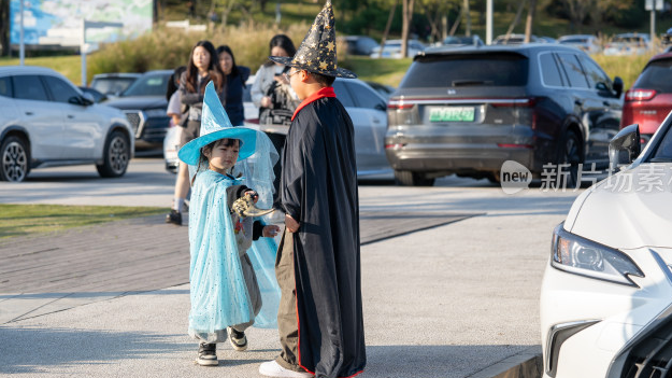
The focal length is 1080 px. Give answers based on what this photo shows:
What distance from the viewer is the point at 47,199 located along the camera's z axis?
13043mm

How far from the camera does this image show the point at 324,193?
4.76m

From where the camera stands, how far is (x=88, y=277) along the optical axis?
7.68m

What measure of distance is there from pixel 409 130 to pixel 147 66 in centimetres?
2476

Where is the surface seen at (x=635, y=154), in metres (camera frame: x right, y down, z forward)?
(1.61, -0.18, 5.85)

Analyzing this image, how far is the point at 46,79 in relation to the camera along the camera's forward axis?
52.4ft

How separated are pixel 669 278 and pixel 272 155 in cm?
232

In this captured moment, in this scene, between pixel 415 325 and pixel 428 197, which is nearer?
pixel 415 325

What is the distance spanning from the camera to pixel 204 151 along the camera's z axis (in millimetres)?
5218

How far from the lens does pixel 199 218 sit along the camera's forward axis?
17.0 feet

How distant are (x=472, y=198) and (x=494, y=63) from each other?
5.56ft

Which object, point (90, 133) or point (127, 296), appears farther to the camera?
point (90, 133)

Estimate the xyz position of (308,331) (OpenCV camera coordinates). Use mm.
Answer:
(-125, 634, 4846)

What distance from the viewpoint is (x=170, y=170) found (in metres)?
16.7

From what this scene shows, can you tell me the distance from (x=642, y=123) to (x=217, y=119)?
8693 mm

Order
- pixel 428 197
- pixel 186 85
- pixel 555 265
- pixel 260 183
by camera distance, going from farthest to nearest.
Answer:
1. pixel 428 197
2. pixel 186 85
3. pixel 260 183
4. pixel 555 265

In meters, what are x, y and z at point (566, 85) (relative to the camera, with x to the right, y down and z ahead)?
(2.95, -1.32, 13.93)

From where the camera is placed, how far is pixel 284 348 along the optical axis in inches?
197

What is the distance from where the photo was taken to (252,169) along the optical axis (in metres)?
5.70

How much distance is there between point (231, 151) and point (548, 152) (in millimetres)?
8578

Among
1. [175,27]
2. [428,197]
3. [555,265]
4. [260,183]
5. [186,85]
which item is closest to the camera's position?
[555,265]

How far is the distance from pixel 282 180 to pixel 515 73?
8869 mm
